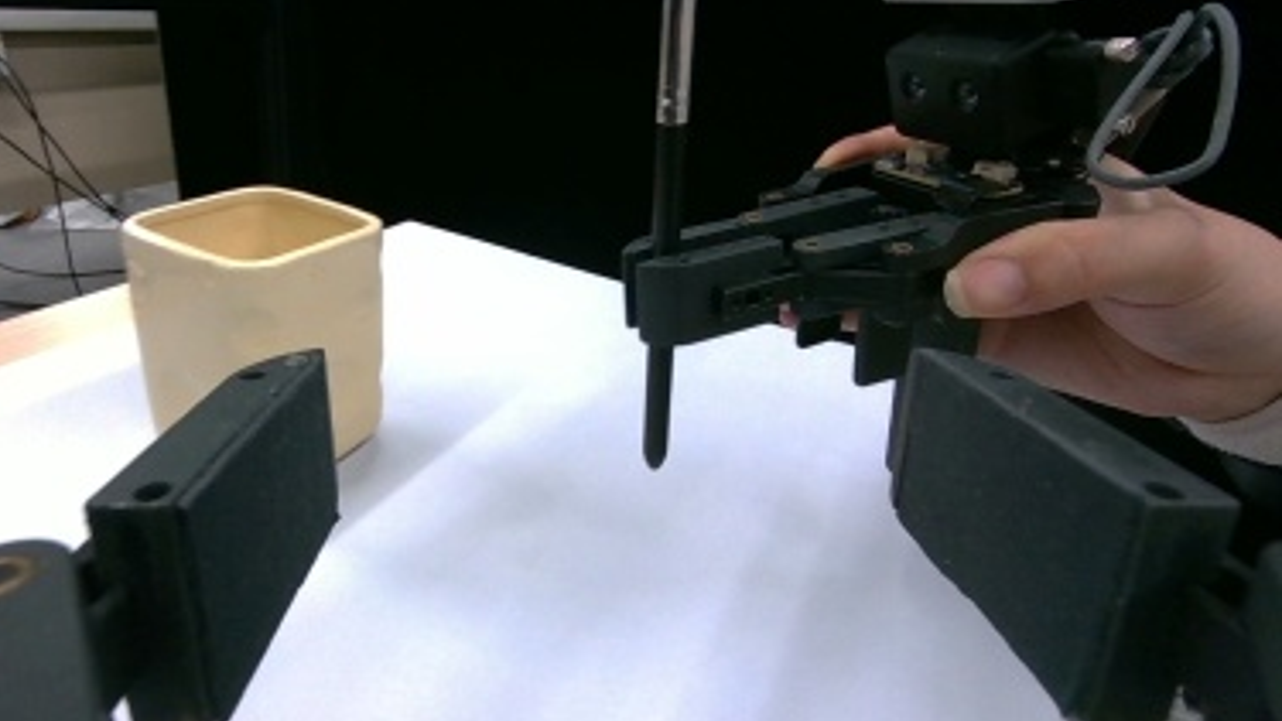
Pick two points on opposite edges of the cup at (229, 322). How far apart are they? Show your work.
Actual size ≈ 9.8 cm
Edge pixels: (135, 322), (381, 322)
Size in pixels = 381 − 135 = 246 px
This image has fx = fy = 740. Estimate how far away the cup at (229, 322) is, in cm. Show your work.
Depth = focal length × actual size ÷ size in pixels = 740 × 9.8 ÷ 246 = 29.5 cm
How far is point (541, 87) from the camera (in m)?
1.09
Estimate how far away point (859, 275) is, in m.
0.19
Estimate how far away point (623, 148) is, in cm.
104.8
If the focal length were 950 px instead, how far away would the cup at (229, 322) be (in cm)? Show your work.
Depth = focal length × actual size ÷ size in pixels = 950 × 9.8 ÷ 246 = 37.8 cm
